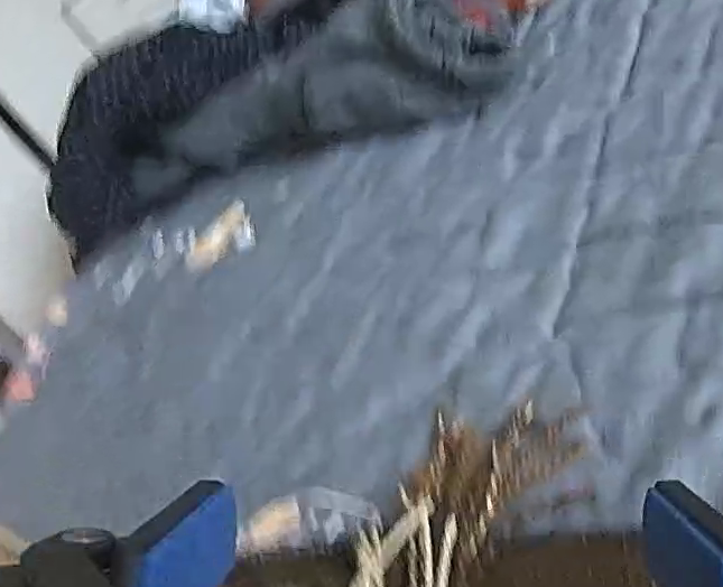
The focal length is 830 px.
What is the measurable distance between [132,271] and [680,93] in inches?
20.19

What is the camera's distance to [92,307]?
770 millimetres

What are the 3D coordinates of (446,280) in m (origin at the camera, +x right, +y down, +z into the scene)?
(0.046, -0.007, 0.448)

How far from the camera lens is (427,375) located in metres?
0.41

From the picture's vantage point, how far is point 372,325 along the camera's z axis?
1.514 ft

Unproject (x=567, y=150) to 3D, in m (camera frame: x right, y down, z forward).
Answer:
(0.118, -0.083, 0.467)

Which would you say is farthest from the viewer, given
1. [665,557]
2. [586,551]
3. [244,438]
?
[244,438]

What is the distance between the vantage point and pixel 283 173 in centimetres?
68.8

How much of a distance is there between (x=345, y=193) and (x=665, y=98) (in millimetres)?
241

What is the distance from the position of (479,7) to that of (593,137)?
7.50 inches

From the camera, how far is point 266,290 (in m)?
0.57

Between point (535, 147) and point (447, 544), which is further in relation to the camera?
point (535, 147)

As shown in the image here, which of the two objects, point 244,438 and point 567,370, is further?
point 244,438

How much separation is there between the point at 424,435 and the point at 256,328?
19.6 cm

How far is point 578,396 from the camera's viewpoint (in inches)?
13.22

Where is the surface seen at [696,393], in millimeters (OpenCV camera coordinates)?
(126, 38, 297)

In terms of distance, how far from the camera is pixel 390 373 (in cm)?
42.4

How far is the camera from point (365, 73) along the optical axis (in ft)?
1.97

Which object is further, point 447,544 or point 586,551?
point 447,544

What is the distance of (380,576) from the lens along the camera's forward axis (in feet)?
1.02

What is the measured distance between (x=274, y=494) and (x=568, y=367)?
0.16 metres

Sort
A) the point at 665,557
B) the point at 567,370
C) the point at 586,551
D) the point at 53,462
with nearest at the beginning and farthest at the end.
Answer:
the point at 665,557
the point at 586,551
the point at 567,370
the point at 53,462

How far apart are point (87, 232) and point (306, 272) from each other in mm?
350
